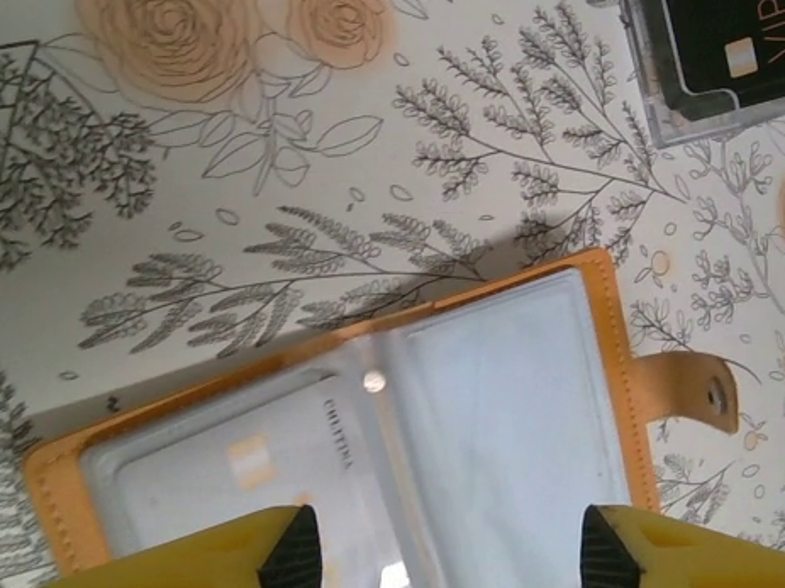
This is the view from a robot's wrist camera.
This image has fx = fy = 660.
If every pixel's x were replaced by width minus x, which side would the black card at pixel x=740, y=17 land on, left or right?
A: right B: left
B
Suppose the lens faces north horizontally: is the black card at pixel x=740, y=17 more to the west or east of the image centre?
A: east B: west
A
